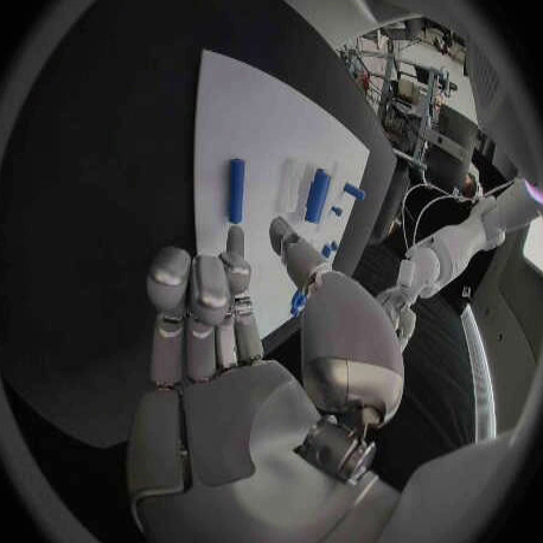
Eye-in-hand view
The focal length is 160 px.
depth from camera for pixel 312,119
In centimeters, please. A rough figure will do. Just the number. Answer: 16
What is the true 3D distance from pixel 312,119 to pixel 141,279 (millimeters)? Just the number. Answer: 249
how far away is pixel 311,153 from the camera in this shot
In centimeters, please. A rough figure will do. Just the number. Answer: 19
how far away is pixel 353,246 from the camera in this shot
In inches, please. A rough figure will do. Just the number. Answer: 22
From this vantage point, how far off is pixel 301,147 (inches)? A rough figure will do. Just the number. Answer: 7
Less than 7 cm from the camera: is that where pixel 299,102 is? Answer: No.
